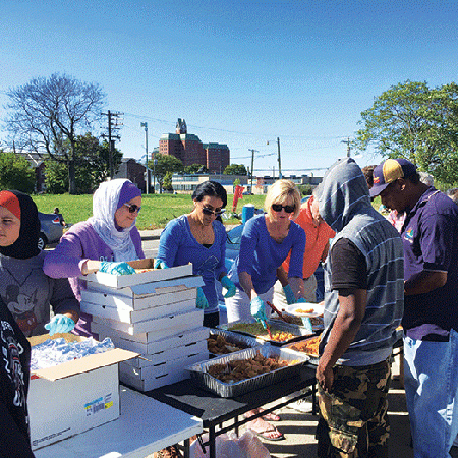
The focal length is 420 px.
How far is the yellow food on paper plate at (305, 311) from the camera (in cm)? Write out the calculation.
Edge pixels: (295, 310), (314, 310)
Physical size ≈ 14.0 cm
Apparent size = 314 − 295 = 19 px
Distance = focal length × physical size ÷ apparent size = 420 × 14.0 ÷ 19 = 309.5 cm
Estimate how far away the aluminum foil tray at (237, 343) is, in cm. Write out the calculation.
Edge pixels: (207, 348), (262, 344)
Physical size ≈ 36.5 cm
Apparent size = √((262 − 207)² + (348 − 344)²) = 55 px
Distance = focal length × physical size ÷ apparent size = 420 × 36.5 ÷ 55 = 278.7 cm
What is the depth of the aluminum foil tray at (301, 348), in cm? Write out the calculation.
Edge pixels: (282, 346), (318, 346)
Physical size ≈ 22.0 cm
Apparent size = 318 − 282 = 36 px
Distance = focal length × physical size ÷ apparent size = 420 × 22.0 ÷ 36 = 256.7 cm
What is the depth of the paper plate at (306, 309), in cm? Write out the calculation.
Edge pixels: (284, 308), (323, 312)
Physical size ≈ 29.8 cm
Apparent size = √((323 − 284)² + (312 − 308)²) = 39 px
Distance = focal length × physical size ÷ apparent size = 420 × 29.8 ÷ 39 = 320.9 cm
